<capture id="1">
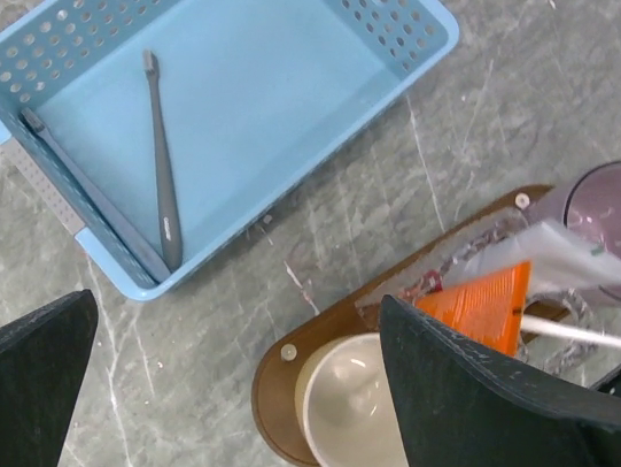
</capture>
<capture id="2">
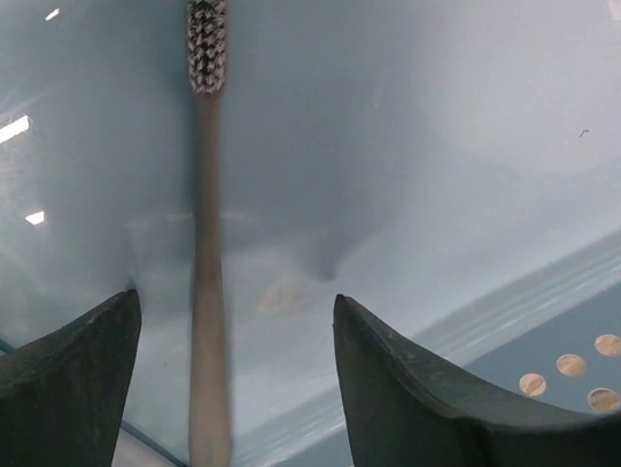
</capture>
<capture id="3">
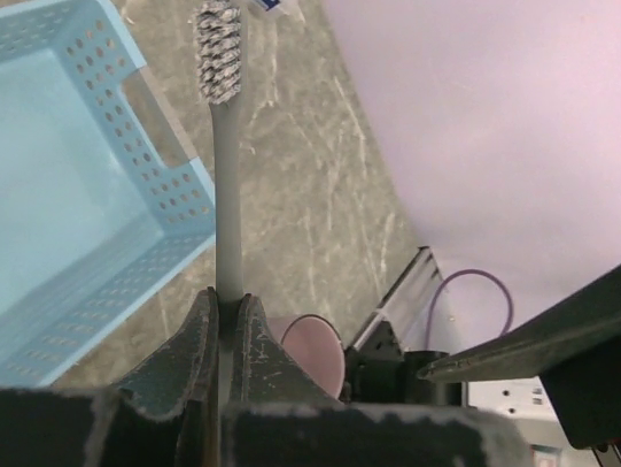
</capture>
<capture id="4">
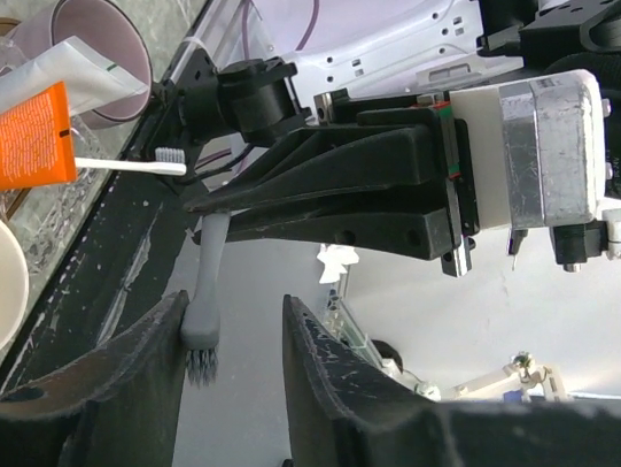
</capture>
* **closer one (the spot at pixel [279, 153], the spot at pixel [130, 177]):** The spot at pixel [279, 153]
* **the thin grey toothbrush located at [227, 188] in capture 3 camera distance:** 12.5 centimetres
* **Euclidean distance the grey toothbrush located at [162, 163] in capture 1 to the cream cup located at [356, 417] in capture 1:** 24.4 centimetres
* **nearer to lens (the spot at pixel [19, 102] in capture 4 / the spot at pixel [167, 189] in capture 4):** The spot at pixel [19, 102] in capture 4
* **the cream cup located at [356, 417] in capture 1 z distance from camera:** 35.0 centimetres
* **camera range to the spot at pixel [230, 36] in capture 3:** 11.0 centimetres
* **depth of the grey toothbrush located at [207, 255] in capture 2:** 14.0 centimetres
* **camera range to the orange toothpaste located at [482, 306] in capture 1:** 25.2 centimetres
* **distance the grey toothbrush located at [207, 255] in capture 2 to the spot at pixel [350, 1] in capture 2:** 7.5 centimetres
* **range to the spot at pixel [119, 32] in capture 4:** 35.8 centimetres
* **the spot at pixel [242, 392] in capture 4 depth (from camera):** 63.4 centimetres
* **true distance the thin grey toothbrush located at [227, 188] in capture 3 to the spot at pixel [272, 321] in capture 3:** 32.4 centimetres
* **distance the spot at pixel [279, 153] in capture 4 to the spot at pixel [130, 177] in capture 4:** 29.0 centimetres
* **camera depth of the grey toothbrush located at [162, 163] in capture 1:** 39.3 centimetres
